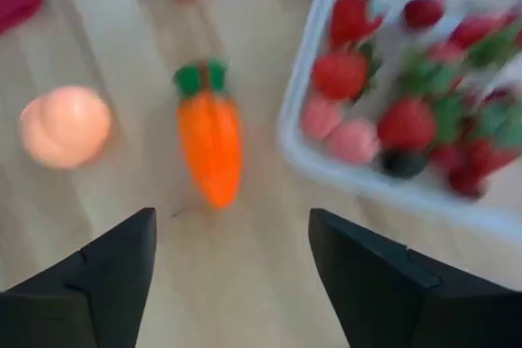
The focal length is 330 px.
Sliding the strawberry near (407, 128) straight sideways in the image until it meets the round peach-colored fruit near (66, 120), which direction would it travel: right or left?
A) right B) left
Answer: B) left
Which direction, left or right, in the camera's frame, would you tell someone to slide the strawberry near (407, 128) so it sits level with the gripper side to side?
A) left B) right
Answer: A) left
